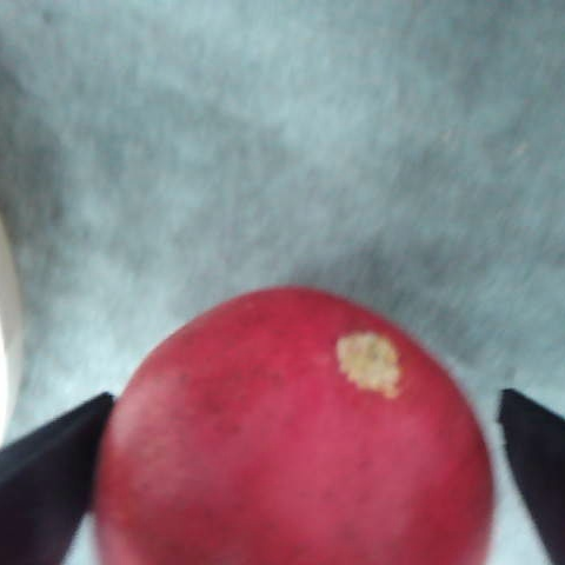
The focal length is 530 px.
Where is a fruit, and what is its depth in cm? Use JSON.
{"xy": [288, 432], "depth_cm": 8.5}
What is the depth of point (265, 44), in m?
0.11
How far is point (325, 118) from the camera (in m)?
0.12
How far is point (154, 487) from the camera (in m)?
0.09
